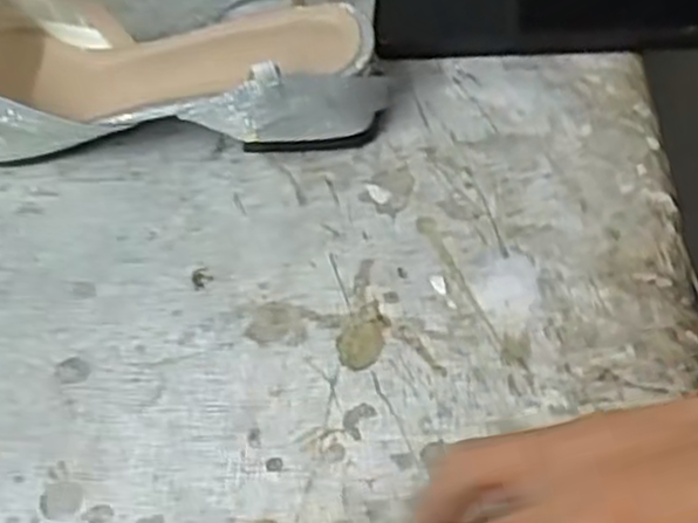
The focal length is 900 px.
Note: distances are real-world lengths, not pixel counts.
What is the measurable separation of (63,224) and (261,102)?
0.097 metres

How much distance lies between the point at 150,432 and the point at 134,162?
0.134 m

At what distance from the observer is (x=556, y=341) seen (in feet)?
1.038

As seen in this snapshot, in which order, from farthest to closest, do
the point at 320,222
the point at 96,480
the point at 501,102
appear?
the point at 501,102
the point at 320,222
the point at 96,480

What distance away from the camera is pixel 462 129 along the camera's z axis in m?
0.393

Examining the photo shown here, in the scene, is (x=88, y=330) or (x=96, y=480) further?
(x=88, y=330)

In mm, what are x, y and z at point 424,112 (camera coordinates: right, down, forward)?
(32, -64, 398)

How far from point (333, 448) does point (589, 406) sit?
0.086 metres

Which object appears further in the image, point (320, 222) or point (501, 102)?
point (501, 102)

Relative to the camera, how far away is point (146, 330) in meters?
0.330

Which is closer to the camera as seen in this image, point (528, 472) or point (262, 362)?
point (528, 472)

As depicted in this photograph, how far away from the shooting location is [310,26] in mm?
383

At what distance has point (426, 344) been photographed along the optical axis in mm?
318

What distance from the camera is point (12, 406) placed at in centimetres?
31.0

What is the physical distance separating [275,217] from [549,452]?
0.168 metres

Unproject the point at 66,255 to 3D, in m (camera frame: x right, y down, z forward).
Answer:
(-0.113, -0.002, 0.354)

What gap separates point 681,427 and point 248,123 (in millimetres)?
209

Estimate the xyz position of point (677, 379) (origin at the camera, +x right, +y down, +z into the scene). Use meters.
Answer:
(0.110, 0.040, 0.303)

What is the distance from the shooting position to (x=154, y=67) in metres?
0.397

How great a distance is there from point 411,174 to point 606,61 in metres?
0.110

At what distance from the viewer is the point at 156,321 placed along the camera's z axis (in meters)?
0.333

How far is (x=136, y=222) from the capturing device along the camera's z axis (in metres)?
0.364

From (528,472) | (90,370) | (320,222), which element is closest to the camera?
(528,472)
